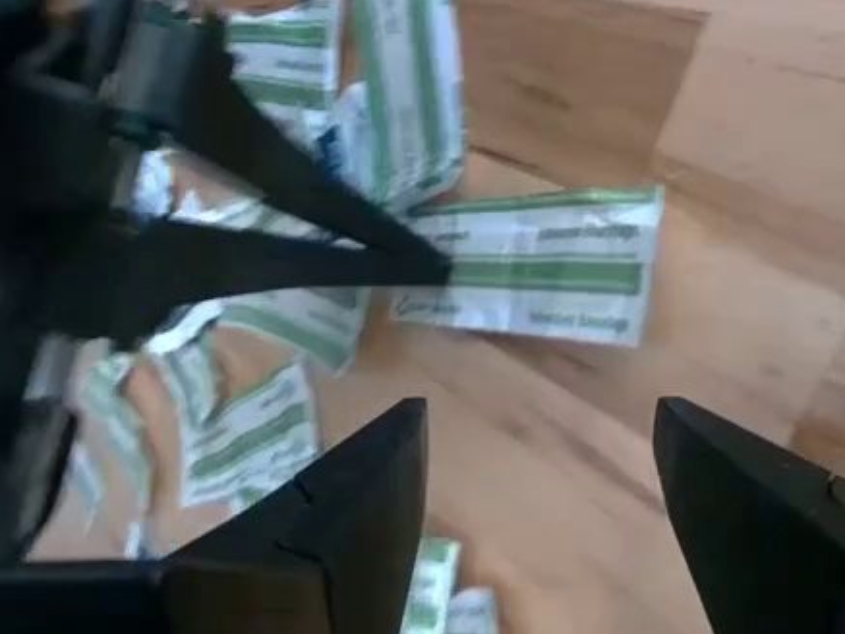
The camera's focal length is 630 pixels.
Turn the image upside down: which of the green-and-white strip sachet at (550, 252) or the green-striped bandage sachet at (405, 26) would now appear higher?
The green-and-white strip sachet
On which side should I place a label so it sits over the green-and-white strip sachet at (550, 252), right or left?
Right
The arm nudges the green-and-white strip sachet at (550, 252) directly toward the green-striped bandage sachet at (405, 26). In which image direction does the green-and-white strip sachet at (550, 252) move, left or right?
Left
